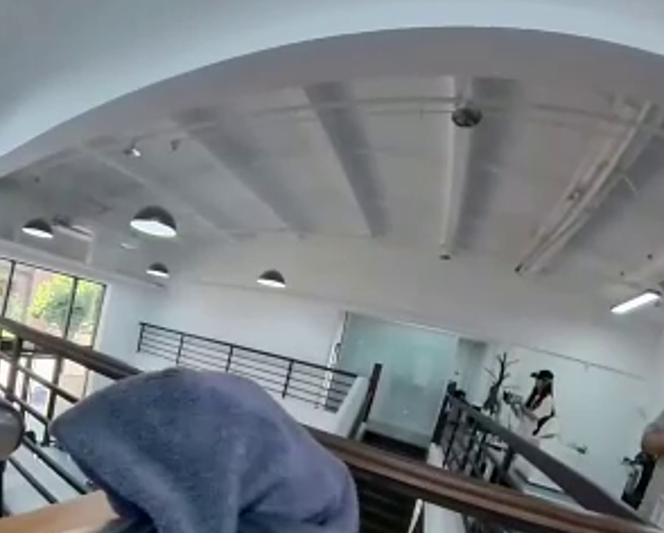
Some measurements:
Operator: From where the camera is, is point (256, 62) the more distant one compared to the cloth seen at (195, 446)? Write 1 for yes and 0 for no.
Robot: 1
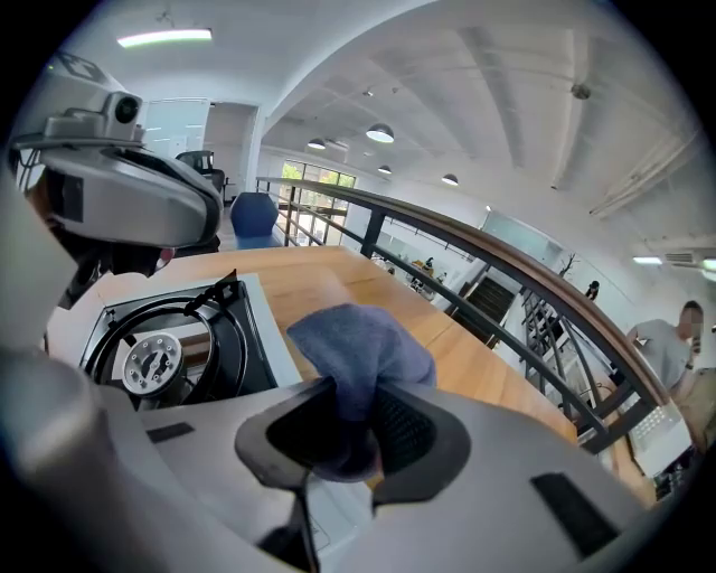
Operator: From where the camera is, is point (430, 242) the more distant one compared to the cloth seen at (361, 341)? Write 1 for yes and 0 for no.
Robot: 1
